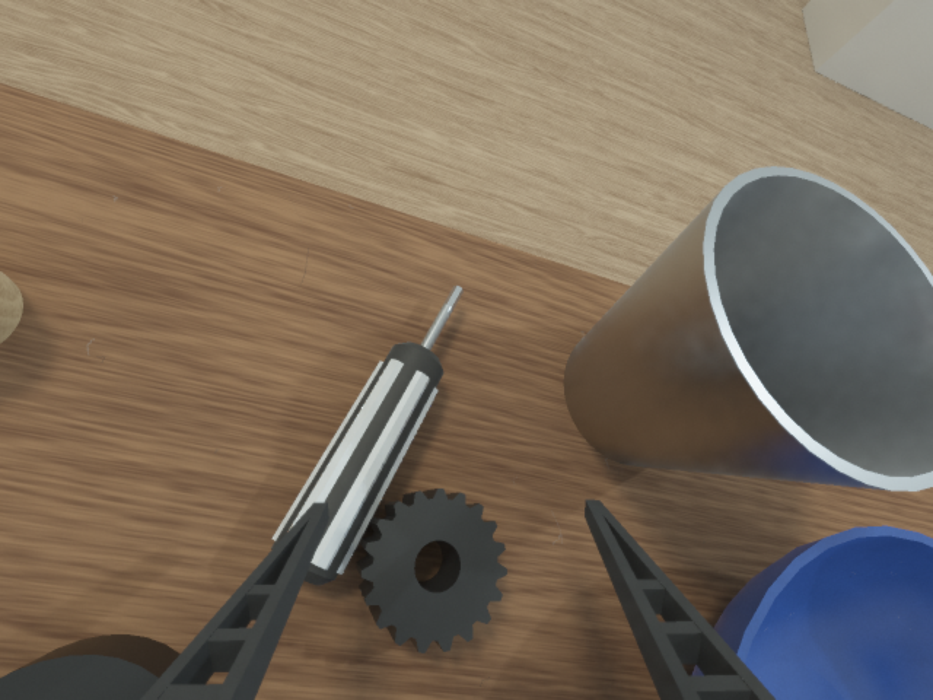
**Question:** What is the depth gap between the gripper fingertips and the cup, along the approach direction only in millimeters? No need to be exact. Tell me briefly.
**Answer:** Roughly 55 millimetres.

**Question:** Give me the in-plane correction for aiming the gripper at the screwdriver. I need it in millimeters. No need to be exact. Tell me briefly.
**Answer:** 27 millimetres left and 4 millimetres up, roughly.

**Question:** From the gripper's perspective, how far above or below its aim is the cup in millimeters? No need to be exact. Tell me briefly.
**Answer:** 33 millimetres up.

